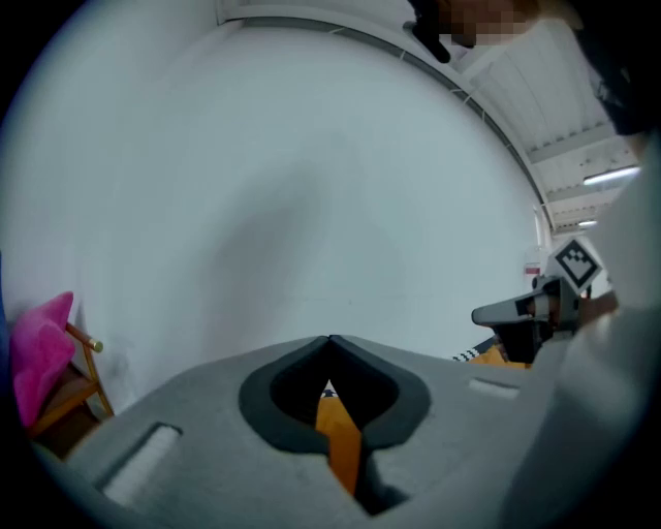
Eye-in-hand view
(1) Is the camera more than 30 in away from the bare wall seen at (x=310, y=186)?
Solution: no
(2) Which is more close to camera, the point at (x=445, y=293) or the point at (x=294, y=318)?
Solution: the point at (x=294, y=318)
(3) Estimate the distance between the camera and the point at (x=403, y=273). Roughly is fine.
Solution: 19 in
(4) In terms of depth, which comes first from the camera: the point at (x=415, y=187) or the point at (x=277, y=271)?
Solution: the point at (x=277, y=271)
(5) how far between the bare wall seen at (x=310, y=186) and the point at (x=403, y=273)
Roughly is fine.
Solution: 16 in
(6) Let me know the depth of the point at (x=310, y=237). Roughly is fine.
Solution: 16 in
